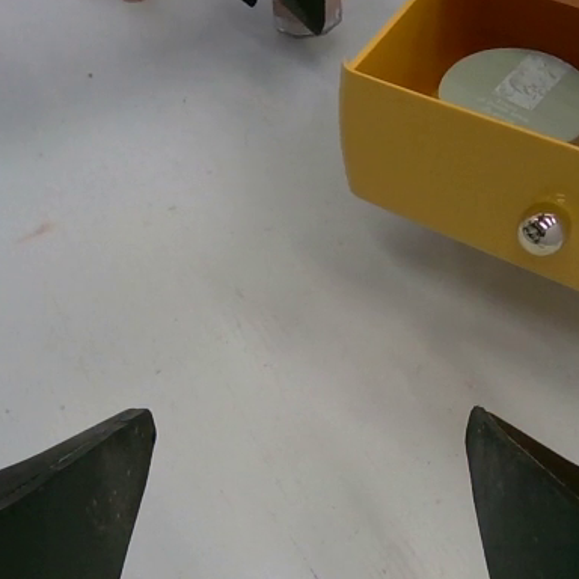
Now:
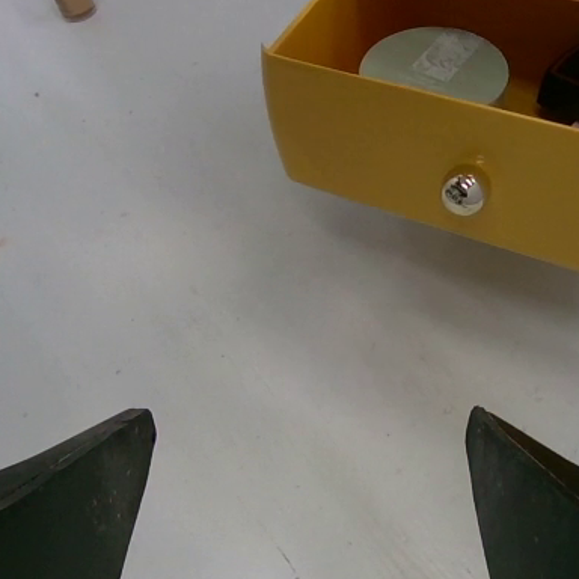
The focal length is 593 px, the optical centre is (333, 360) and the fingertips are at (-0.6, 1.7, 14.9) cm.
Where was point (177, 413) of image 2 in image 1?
[216, 421]
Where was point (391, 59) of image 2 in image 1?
[472, 81]
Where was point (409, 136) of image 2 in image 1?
[489, 168]
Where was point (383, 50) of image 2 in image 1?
[465, 70]
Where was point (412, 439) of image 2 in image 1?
[453, 469]
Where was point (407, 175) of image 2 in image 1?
[482, 207]
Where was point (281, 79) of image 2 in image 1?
[357, 97]
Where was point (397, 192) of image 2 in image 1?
[468, 222]
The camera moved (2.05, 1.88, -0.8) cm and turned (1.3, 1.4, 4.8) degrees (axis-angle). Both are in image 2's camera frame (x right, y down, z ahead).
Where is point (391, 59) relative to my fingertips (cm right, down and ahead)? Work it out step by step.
Match in image 1: (472, 81)
Lens distortion: small
With the camera's turn undone = (472, 81) rotated by (-1.3, -1.4, -4.8) degrees = (433, 89)
Disparity in x = 433 - 391 = 42 px
Pixels from centre = 433 - 333 = 100 px
Depth = (focal length * move right - pixels from centre * move ahead) / disparity = (593 * 2.05 - 100 * (-0.8)) / 42 = (1215.65 - (-80)) / 42 = 1295.65 / 42 = 30.8 cm
Right of the camera ≈ 3.0 cm
Down from the camera ≈ -15.8 cm
From the fingertips = (right, down, depth) - fingertips = (3.0, -15.8, 30.8) - (-0.6, 1.7, 14.9) = (3.6, -17.5, 15.9) cm
If I closed now, would that point be between the fingertips? no
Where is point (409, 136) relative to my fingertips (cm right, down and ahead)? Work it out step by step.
Match in image 1: (489, 168)
Lens distortion: small
With the camera's turn undone = (489, 168) rotated by (-1.3, -1.4, -4.8) degrees = (457, 172)
Disparity in x = 457 - 409 = 48 px
Pixels from centre = 457 - 333 = 124 px
Depth = (focal length * move right - pixels from centre * move ahead) / disparity = (593 * 2.05 - 124 * (-0.8)) / 48 = (1215.65 - (-99.2)) / 48 = 1314.85 / 48 = 27.4 cm
Right of the camera = (x - centre x) * depth / focal length = (409 - 333) * 27.4 / 593 = 3.5 cm
Down from the camera = (y - centre y) * depth / focal length = (136 - 360) * 27.4 / 593 = -10.4 cm
From the fingertips = (right, down, depth) - fingertips = (3.5, -10.4, 27.4) - (-0.6, 1.7, 14.9) = (4.1, -12.1, 12.5) cm
If I closed now, would that point be between the fingertips? no
